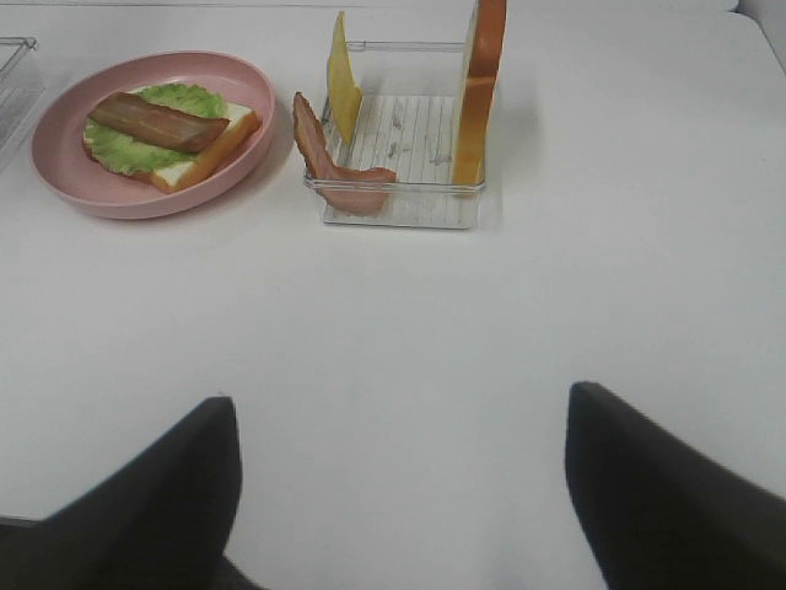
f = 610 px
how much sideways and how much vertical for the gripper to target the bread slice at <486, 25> right by 7.1 centimetres, up by 7.9 centimetres
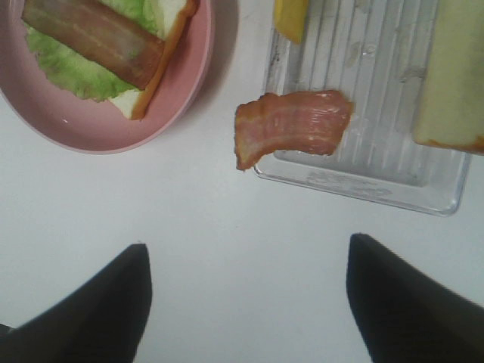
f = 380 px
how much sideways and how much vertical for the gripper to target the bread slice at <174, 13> left by 4.6 centimetres, up by 7.8 centimetres
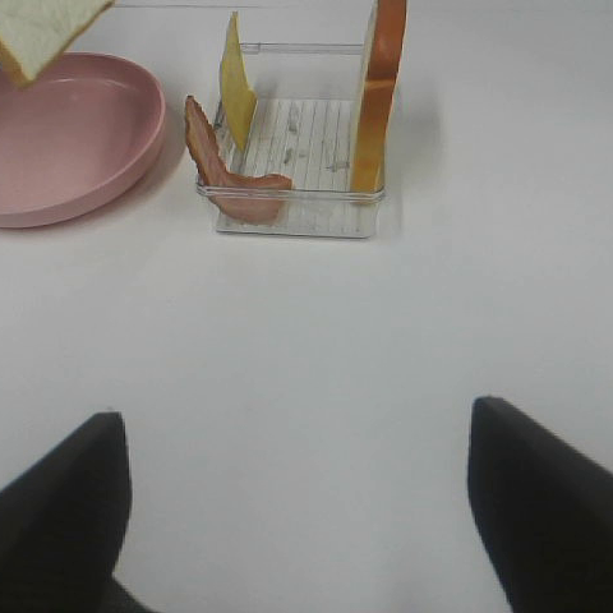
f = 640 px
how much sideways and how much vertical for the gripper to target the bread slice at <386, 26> right by 7.0 centimetres, up by 7.9 centimetres
